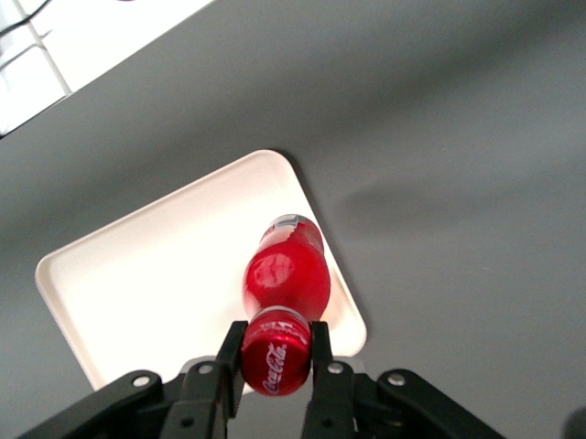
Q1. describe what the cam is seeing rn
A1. A black two-fingered gripper is at a red Coca-Cola bottle, seen from the cap end, over a shallow off-white tray on a grey surface.

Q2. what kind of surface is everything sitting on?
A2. A plain, smooth grey surface.

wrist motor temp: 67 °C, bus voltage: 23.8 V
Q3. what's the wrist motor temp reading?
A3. 67 °C

Q4. How far from the coke bottle seen at (285,274) is the point at (147,316) (cm)?
A4. ~34.2 centimeters

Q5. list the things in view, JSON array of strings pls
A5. ["red Coca-Cola bottle", "off-white tray", "black gripper fingers", "grey surface"]

Q6. Where along the depth axis is the coke bottle seen at (285,274), counting from the camera (cm)?
A6. Looks like 16.6 centimeters.

